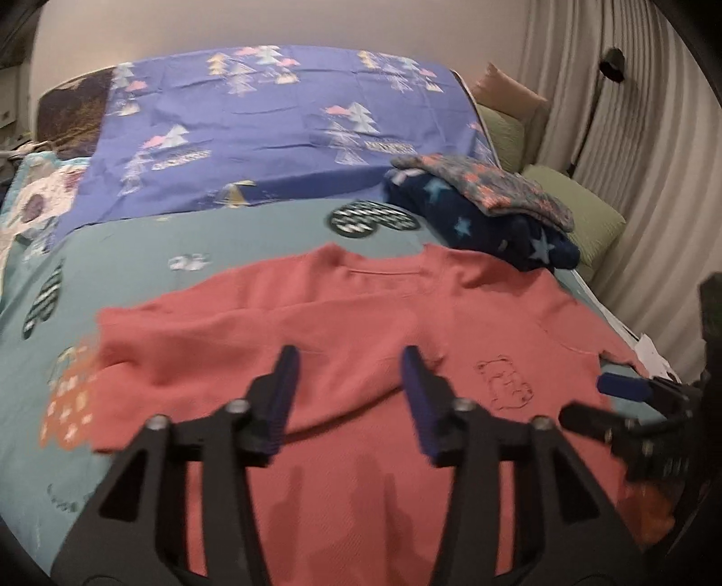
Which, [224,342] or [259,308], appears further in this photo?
[259,308]

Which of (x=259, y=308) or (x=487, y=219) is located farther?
(x=487, y=219)

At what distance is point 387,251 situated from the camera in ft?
1.076

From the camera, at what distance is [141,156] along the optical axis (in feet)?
1.877

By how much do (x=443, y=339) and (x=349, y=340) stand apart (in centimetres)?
8.2

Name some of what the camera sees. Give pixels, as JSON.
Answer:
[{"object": "curtain", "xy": [631, 157]}]

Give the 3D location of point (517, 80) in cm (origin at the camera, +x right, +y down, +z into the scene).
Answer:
(96.9, -117.3, 104.5)

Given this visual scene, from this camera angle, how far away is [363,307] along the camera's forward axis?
0.241 metres

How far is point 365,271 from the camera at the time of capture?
0.932 ft

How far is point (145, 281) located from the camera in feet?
0.789

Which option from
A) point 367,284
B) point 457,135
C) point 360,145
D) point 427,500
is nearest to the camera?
point 427,500

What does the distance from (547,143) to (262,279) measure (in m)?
1.533

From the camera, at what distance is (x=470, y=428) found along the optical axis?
62mm

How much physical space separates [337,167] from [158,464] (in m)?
0.672

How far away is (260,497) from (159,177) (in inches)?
27.62

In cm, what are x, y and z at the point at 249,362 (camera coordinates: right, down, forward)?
(-7.0, 5.5, 18.1)

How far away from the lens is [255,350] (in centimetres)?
18.9

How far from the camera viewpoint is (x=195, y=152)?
0.590 m
